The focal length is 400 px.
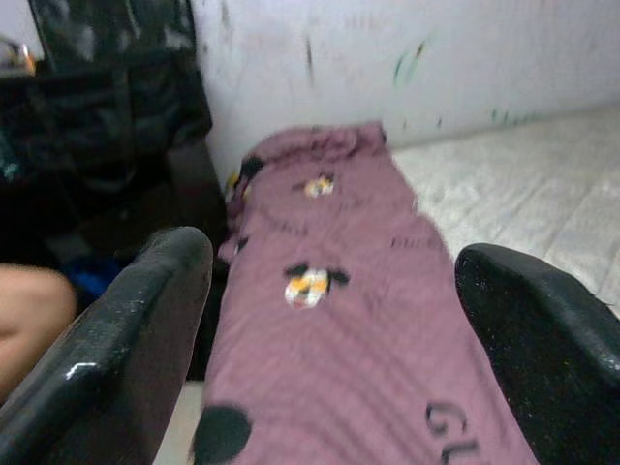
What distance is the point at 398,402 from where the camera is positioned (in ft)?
1.558

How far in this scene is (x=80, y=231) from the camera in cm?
104.4

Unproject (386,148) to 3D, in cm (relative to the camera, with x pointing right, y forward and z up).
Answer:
(23.3, 125.1, 26.3)

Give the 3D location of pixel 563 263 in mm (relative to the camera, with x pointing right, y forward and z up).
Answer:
(433, 677, -55)

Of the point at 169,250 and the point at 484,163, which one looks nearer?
the point at 169,250

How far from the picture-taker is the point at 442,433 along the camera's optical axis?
427 millimetres

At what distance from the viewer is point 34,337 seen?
74.6 cm

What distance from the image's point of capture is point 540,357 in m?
0.069

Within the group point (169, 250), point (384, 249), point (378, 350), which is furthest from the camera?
point (384, 249)

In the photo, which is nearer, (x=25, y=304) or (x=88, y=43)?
(x=25, y=304)

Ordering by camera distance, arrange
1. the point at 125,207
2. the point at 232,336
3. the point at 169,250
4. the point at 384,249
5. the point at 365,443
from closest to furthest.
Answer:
the point at 169,250 → the point at 365,443 → the point at 232,336 → the point at 384,249 → the point at 125,207

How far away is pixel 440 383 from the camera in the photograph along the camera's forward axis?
0.482m

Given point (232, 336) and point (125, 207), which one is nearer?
point (232, 336)

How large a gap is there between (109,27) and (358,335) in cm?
114.4

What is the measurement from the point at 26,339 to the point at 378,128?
1039 millimetres

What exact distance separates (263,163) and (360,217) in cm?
50.0

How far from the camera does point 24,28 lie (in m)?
1.163

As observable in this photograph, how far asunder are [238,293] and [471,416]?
1.545 feet

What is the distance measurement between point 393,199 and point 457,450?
0.634 metres

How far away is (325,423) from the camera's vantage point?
1.546 feet

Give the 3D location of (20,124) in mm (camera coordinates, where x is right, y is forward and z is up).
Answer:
(-663, 897, 244)

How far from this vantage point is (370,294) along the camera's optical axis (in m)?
0.671

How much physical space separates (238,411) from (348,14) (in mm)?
1136
